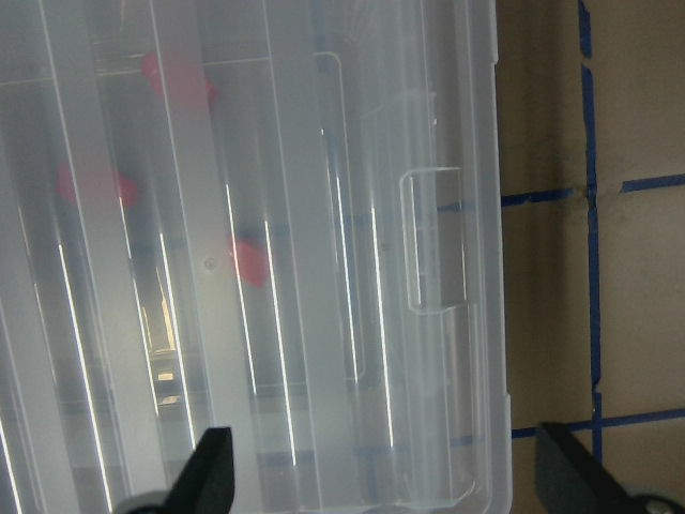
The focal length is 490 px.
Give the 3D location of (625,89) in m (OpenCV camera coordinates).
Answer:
(0.254, -0.151, 0.452)

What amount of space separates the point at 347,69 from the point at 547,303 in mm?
294

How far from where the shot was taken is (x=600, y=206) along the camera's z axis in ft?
1.543

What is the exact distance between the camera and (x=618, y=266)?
48.1 centimetres

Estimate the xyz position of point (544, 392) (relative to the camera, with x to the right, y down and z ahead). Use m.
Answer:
(0.199, 0.141, 0.503)

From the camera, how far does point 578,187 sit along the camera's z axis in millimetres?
467

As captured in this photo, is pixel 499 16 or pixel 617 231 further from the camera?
pixel 617 231

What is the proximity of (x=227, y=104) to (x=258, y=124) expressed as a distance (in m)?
0.032

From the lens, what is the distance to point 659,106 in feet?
1.493

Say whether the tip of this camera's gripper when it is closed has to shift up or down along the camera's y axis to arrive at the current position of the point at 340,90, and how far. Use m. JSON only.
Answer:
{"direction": "up", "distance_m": 0.207}

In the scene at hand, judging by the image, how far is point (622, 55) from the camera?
44.7 centimetres

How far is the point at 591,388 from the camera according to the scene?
50.3 cm

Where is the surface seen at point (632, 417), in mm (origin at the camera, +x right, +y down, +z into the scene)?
(293, 169, 510)

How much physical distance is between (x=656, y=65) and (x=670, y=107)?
0.041 metres

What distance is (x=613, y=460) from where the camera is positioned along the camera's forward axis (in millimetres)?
518

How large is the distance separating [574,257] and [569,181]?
0.074 meters

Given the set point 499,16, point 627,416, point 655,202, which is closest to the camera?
point 499,16

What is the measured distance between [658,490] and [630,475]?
1.34 inches

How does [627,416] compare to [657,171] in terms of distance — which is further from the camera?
[627,416]

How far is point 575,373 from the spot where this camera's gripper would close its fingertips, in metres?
0.409

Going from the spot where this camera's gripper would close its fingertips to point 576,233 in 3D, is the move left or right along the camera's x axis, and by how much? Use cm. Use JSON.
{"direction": "right", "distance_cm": 20.8}

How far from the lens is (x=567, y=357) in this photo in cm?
49.7

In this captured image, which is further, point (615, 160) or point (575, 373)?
point (575, 373)

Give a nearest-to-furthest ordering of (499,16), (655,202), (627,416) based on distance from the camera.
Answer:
(499,16) < (655,202) < (627,416)

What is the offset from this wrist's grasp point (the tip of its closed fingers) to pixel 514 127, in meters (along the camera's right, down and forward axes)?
(0.142, -0.176, 0.297)

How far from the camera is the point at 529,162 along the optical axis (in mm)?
462

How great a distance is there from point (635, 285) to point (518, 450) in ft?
0.673
